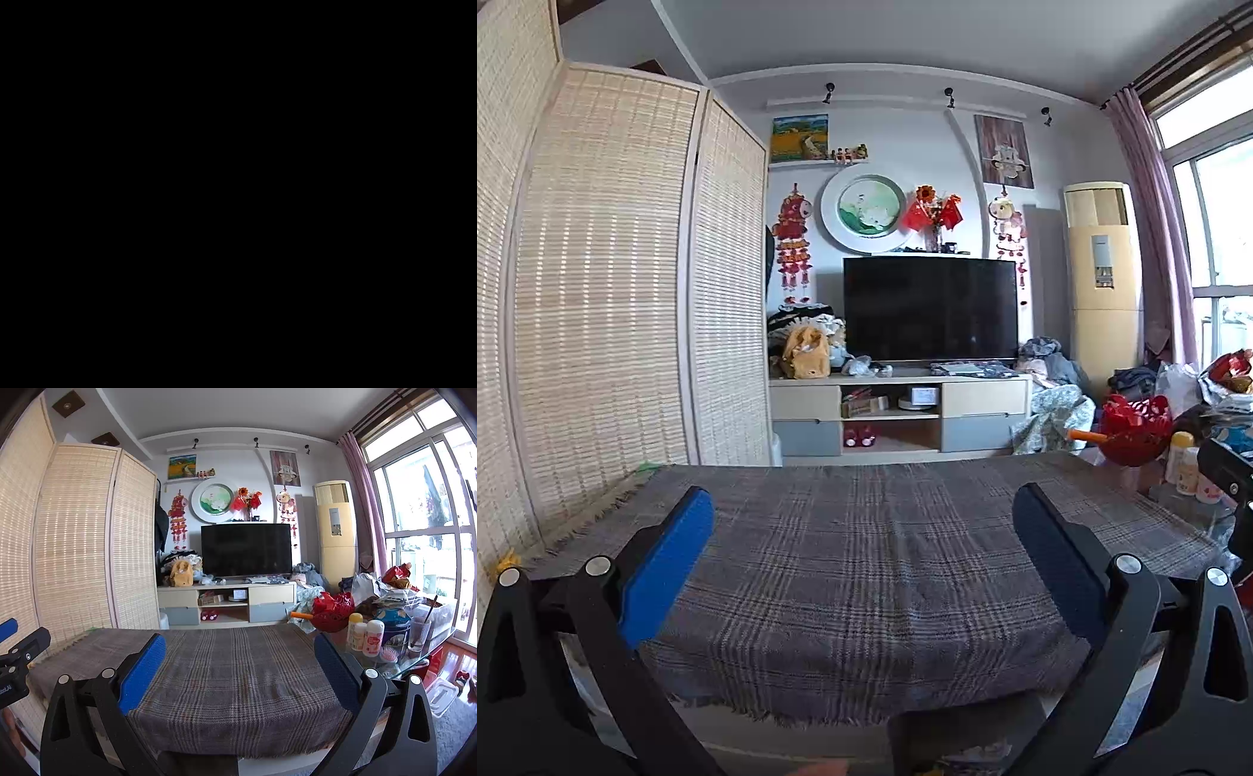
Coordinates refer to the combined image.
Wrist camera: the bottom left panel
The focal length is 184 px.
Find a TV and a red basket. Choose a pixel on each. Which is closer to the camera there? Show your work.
TV: at (246, 549), depth ≈ 212.3 cm
Red basket: at (331, 614), depth ≈ 61.4 cm
Depths: 61.4 < 212.3
Answer: red basket
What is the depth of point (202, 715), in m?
0.28
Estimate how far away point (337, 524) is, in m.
1.80
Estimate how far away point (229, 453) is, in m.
2.10
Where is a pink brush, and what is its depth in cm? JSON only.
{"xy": [389, 653], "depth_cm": 37.0}
